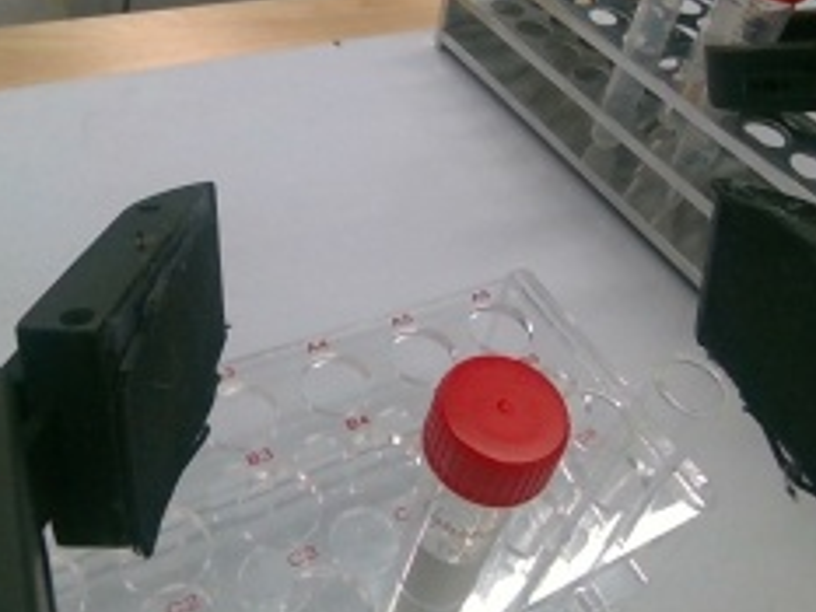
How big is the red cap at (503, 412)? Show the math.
Physical span ≈ 2.2 cm
Edges: (463, 494), (527, 365)
Apparent span = √((527 - 463)² + (494 - 365)²) = 144 px
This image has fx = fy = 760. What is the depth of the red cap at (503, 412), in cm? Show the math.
Depth = focal length × physical span / apparent span = 760 × 2.2 / 144 = 11.6 cm
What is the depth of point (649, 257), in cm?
33.6
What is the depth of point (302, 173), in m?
0.35
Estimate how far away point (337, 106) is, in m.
0.40
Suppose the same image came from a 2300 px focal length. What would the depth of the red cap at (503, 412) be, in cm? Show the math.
Depth = focal length × physical span / apparent span = 2300 × 2.2 / 144 = 35.1 cm
